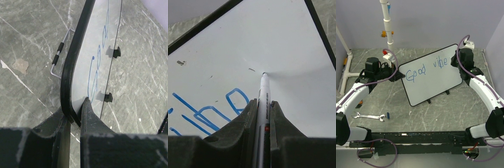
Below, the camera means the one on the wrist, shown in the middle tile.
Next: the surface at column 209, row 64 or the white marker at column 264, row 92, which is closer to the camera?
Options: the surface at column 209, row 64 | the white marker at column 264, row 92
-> the white marker at column 264, row 92
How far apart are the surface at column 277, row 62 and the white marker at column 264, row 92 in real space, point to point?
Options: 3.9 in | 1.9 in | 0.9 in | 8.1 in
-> 1.9 in
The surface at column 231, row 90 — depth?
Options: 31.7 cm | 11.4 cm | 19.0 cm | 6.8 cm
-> 19.0 cm
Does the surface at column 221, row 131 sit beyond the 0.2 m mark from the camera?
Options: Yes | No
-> No
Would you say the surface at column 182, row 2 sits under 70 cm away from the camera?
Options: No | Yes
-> Yes
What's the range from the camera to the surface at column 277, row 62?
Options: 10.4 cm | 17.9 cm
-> 17.9 cm
